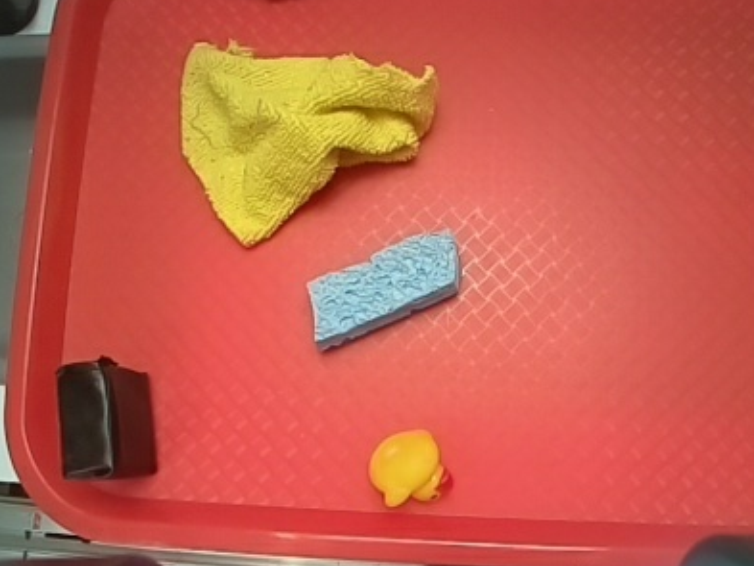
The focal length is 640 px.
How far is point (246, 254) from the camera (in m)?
0.32
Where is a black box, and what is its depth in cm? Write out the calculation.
Pixel: (108, 417)
Opposite edges: (101, 359), (109, 478)
Apparent span = sqrt((109 - 101)**2 + (478 - 359)**2) = 119 px
True span ~ 5.6 cm
Depth = focal length * true span / apparent span = 640 * 5.6 / 119 = 30.1 cm
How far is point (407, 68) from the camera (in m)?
0.33
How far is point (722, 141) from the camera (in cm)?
32.3
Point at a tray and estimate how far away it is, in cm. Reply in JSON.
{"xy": [689, 284], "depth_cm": 31.6}
